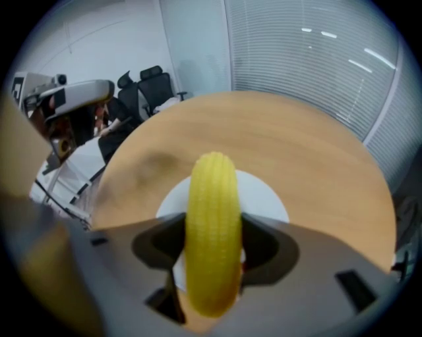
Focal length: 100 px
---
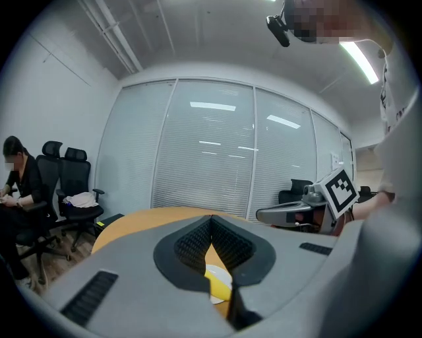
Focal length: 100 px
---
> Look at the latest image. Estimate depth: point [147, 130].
1082 millimeters
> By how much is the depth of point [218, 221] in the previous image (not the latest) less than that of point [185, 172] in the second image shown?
968 millimeters
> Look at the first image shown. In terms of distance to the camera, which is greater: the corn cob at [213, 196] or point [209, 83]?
point [209, 83]
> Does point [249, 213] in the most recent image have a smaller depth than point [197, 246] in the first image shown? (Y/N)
N
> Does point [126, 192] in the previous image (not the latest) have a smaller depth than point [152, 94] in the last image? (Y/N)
Y
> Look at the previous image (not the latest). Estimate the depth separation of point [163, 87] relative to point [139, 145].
980 millimeters
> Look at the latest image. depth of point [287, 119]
1110 millimeters
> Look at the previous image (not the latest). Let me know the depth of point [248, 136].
209 millimeters
